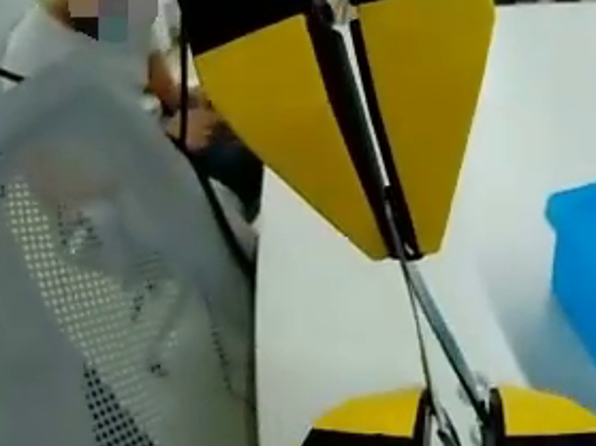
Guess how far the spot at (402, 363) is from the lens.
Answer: 18.9 centimeters
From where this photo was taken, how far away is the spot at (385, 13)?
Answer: 5.8 centimeters
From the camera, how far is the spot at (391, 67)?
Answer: 6.1 centimeters
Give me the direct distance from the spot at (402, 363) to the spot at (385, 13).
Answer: 16.3 centimeters
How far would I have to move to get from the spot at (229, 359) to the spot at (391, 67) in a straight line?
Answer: 19.4 centimeters
